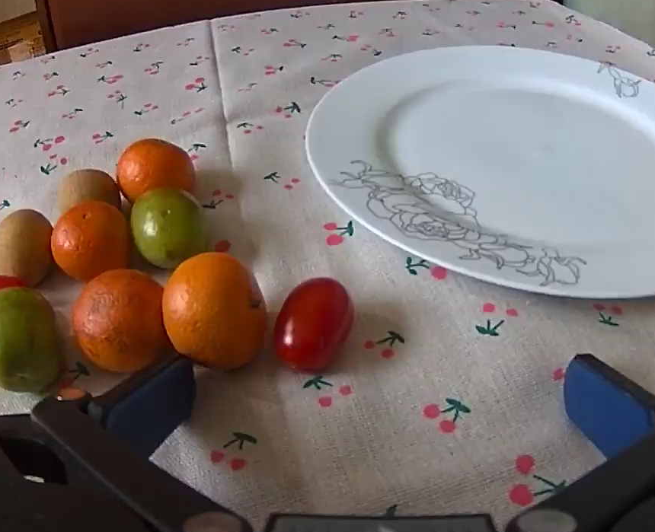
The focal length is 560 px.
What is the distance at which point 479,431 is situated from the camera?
5.52 inches

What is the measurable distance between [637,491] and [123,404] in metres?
0.092

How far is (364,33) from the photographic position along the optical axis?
35.5cm

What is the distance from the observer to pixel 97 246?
181mm

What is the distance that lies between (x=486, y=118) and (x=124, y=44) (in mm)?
262

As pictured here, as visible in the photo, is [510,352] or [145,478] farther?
[510,352]

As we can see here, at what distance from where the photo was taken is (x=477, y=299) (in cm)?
17.3

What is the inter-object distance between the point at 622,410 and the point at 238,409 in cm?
9.7

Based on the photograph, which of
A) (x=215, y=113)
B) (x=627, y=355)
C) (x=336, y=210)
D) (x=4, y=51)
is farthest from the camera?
(x=4, y=51)

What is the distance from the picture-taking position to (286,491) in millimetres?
131

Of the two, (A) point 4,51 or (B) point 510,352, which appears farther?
(A) point 4,51

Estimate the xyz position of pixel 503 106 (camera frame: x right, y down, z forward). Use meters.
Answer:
(0.087, -0.079, 0.266)

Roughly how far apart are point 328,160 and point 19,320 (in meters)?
0.128

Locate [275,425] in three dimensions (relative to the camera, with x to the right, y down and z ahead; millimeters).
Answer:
(-14, 42, 146)

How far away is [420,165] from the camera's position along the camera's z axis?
22.9 cm

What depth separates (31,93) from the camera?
12.71 inches

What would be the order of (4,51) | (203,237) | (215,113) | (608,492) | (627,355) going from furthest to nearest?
(4,51) > (215,113) > (203,237) > (627,355) > (608,492)

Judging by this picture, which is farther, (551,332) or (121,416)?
(551,332)

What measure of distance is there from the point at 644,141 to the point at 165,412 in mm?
239

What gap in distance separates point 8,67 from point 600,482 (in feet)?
1.453

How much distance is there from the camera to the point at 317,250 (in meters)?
0.200

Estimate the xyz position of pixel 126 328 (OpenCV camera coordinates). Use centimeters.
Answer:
(-5.6, 1.8, 15.0)

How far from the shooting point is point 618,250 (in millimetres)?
177
